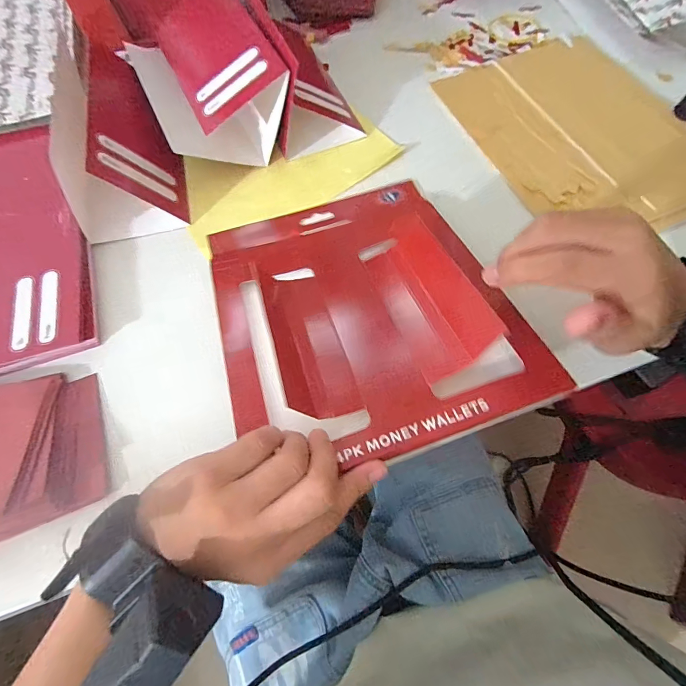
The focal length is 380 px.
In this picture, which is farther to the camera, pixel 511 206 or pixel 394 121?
pixel 394 121

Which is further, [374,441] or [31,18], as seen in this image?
[31,18]

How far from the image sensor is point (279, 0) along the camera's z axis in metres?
0.441

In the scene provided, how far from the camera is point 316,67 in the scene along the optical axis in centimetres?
42.4

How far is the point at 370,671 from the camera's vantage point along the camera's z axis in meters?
0.284

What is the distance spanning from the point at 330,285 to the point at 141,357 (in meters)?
0.157

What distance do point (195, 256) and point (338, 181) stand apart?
149 mm

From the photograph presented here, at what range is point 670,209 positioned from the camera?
0.326 m

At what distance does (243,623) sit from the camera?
32.7cm

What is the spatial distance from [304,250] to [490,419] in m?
0.196

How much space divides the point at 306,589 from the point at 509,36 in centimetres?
62.8

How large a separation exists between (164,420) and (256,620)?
0.196 meters

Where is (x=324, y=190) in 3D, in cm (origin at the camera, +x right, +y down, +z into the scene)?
(-1.8, -14.4, 35.5)

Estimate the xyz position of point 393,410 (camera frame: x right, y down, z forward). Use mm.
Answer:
(29, 40, 221)

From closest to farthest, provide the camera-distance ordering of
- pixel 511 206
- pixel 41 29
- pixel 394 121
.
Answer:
pixel 511 206
pixel 394 121
pixel 41 29

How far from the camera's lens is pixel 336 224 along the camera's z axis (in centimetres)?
33.2

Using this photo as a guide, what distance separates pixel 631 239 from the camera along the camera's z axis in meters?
0.182

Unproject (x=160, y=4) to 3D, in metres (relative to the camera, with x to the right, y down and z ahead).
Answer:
(-0.193, -0.357, 0.398)

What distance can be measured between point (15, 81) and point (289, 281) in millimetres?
387

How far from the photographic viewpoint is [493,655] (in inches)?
10.49

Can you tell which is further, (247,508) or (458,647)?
(458,647)

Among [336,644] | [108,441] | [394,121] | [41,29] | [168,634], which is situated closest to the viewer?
[168,634]

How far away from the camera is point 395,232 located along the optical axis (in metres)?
0.311
